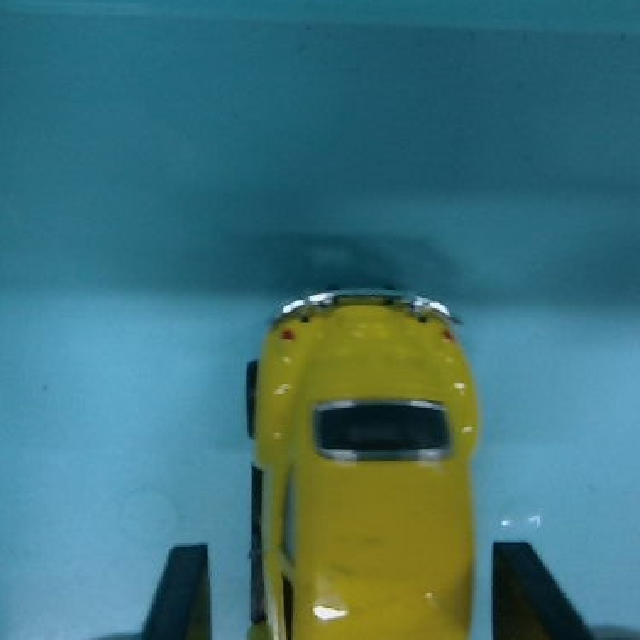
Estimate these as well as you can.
- fingers -> the car: lateral, vertical, depth in cm? Write numbers in words.
- Right: zero centimetres, up: four centimetres, back: one centimetre
